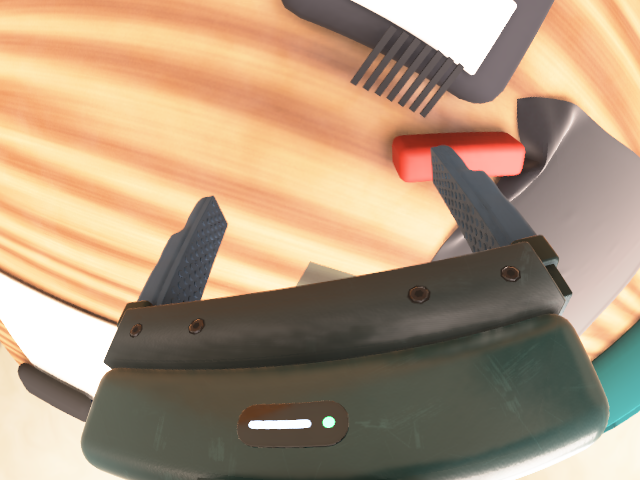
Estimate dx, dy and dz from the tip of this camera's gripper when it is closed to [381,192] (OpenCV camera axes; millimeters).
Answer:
(44, -8, 70)

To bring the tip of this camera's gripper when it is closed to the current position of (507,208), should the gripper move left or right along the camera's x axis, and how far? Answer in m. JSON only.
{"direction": "right", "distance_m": 0.061}

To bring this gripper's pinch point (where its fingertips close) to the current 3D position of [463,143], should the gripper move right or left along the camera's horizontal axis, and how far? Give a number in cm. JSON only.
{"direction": "right", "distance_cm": 8.7}

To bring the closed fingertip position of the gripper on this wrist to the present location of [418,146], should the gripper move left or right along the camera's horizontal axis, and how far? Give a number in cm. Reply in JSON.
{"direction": "right", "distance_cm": 5.7}

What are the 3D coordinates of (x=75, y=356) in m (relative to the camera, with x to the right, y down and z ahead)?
(-0.431, 0.205, 0.395)

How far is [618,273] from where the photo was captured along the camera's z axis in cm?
28.7

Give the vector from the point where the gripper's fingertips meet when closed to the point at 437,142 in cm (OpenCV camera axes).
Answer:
(7.1, -3.3, 2.2)

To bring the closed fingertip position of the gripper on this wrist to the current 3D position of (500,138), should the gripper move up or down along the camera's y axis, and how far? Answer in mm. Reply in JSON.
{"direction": "up", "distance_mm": 40}

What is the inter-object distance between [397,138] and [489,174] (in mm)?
65

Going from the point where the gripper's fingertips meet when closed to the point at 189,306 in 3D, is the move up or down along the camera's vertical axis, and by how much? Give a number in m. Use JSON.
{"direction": "down", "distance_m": 0.043}

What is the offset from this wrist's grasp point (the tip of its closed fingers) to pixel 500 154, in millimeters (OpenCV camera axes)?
(113, -27, 15)

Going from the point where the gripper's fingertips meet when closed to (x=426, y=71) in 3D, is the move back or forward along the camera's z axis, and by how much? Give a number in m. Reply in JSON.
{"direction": "back", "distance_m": 0.033}

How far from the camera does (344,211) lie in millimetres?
231

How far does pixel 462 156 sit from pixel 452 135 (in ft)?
0.07

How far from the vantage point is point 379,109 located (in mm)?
182

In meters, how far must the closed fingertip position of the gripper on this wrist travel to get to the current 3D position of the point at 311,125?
0.06

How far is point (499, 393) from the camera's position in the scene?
3.8 centimetres

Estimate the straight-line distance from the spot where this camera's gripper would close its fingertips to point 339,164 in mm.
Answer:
63

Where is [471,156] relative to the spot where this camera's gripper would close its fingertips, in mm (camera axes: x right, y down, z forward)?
(91, -24, 17)

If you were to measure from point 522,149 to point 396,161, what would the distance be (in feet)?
0.28
